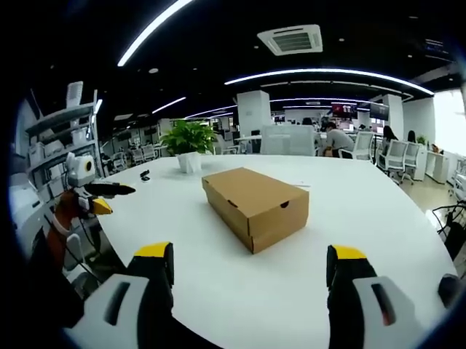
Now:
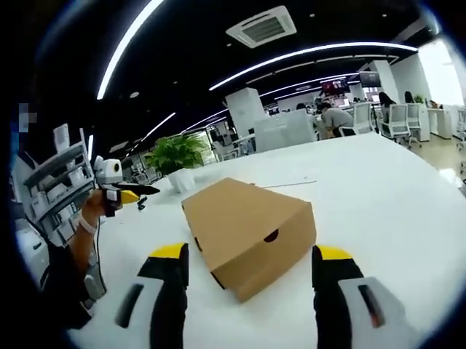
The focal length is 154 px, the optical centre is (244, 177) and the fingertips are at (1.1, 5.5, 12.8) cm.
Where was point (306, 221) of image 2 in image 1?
[305, 204]
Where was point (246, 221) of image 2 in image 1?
[265, 195]
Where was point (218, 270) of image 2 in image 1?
[252, 218]
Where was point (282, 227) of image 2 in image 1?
[291, 201]
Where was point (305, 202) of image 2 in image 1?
[305, 191]
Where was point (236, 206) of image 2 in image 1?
[255, 186]
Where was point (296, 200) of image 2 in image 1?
[299, 189]
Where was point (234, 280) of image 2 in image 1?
[258, 228]
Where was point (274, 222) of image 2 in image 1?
[285, 197]
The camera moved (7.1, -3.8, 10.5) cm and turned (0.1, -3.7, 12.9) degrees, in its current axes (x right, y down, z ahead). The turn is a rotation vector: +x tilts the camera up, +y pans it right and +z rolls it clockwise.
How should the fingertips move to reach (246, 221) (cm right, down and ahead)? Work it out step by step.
In image 1: (265, 195)
Lens distortion: small
Without the rotation = (265, 195) rotated by (-0.1, 3.7, -12.9) degrees = (279, 189)
Parallax in x = 279 - 246 = 33 px
Pixels from centre = 279 - 244 = 35 px
Depth = (focal length * move right - pixels from centre * move ahead) / parallax = (154 * 7.1 - 35 * 10.5) / 33 = (1093.4 - 367.5) / 33 = 725.9 / 33 = 22.0 cm
Right of the camera = (x - centre x) * depth / focal length = (246 - 244) * 22.0 / 154 = 0.3 cm
Down from the camera = (y - centre y) * depth / focal length = (221 - 177) * 22.0 / 154 = 6.3 cm
Offset = (right, down, depth) - fingertips = (0.3, 6.3, 22.0) - (1.1, 5.5, 12.8) = (-0.8, 0.8, 9.2) cm
If I closed now, would that point be between the fingertips? no
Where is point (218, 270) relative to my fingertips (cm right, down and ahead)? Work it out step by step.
In image 1: (252, 218)
Lens distortion: too large to triangulate
Estimated depth ≈ 14.0 cm
Right of the camera ≈ -2.7 cm
Down from the camera ≈ 9.8 cm
Offset = (right, down, depth) - fingertips = (-2.7, 9.8, 14.0) - (1.1, 5.5, 12.8) = (-3.8, 4.3, 1.2) cm
If I closed now, would that point be between the fingertips? no
